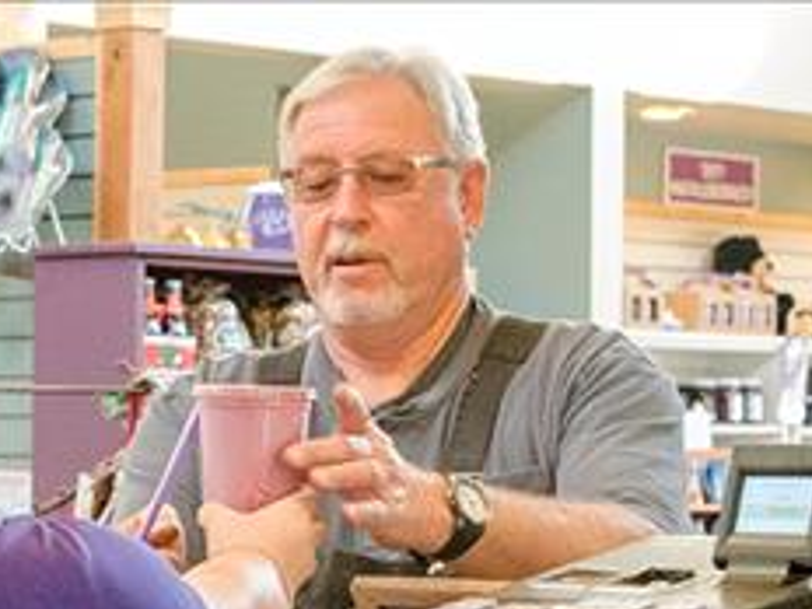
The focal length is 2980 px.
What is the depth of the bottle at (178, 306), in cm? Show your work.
Edges: (172, 278), (178, 335)
Physical size ≈ 15.9 cm
Size in pixels = √((178 - 172)² + (335 - 278)²) = 57 px
Distance = focal length × physical size / size in pixels = 2980 × 15.9 / 57 = 831.3 cm
